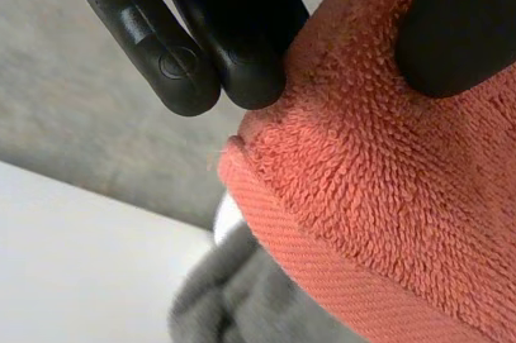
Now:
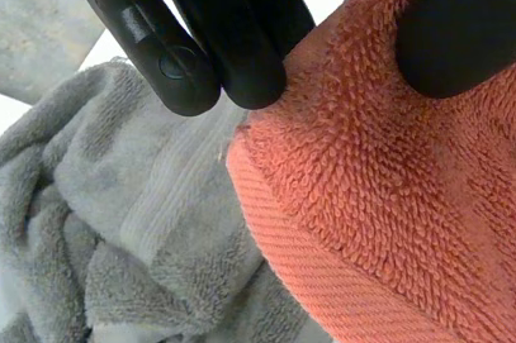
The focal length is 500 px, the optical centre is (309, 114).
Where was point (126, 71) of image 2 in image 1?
hidden
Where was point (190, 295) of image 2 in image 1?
out of view
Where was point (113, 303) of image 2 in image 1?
out of view
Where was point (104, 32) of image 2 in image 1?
hidden
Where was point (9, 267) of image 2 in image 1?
out of view
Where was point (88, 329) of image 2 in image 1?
out of view
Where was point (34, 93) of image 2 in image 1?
[191, 211]
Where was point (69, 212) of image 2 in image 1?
out of view
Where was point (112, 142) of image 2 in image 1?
[295, 291]
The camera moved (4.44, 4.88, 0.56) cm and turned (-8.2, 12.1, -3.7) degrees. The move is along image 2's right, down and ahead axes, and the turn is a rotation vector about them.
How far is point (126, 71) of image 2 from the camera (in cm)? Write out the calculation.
In image 1: hidden, so can't triangulate
Depth by eye ~ 35.1 cm
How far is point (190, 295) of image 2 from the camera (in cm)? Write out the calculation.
In image 1: out of view, so can't triangulate
Depth by eye ~ 26.2 cm
